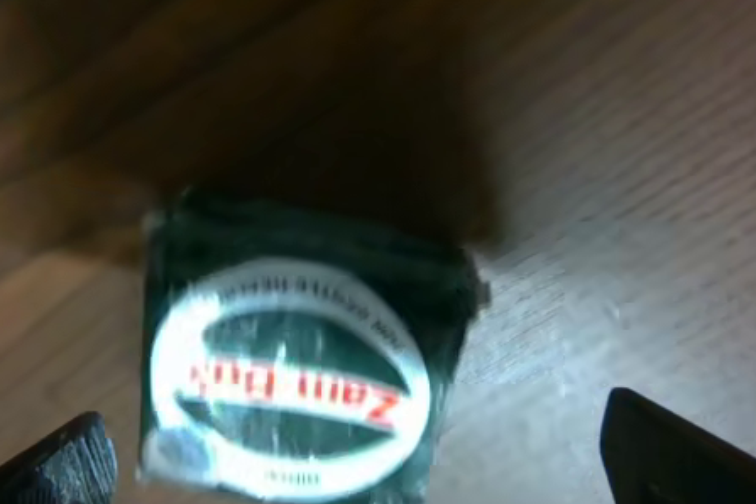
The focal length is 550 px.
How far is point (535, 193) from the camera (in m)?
0.12
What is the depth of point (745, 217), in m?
0.12
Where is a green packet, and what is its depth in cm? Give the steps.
Pixel: (312, 306)
Edges: (145, 328), (449, 387)
Size in pixels = √((449 − 145)² + (387 − 328)²) = 310 px
Actual size ≈ 6.0 cm
Distance = focal length × actual size ÷ size in pixels = 550 × 6.0 ÷ 310 = 10.6 cm
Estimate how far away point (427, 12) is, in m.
0.11
